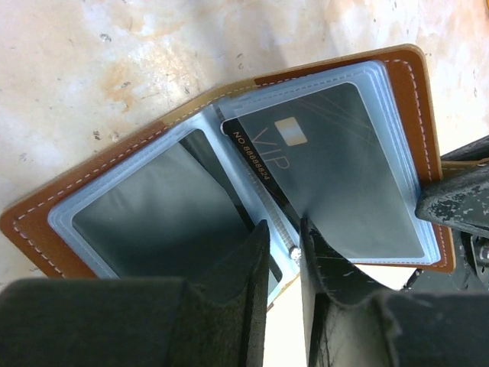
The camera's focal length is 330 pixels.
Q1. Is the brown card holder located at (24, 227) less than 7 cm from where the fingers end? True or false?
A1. False.

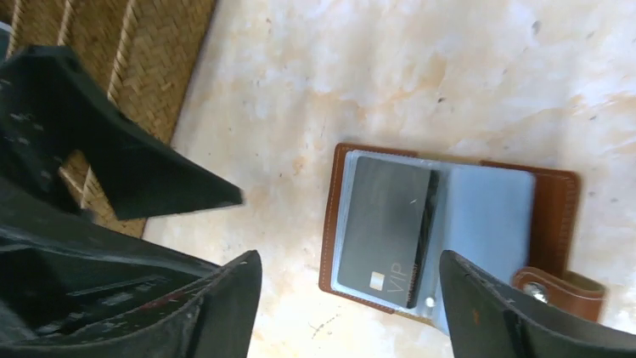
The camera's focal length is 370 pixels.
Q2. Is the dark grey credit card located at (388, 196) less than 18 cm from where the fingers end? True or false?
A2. True.

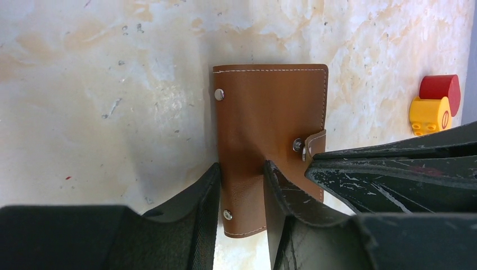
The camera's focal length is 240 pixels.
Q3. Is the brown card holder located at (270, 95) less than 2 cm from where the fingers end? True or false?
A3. False.

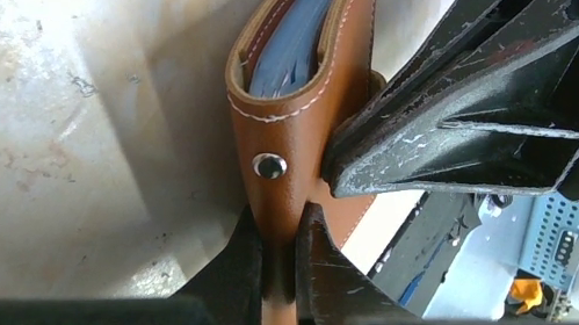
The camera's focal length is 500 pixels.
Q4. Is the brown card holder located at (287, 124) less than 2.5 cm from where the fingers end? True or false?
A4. False.

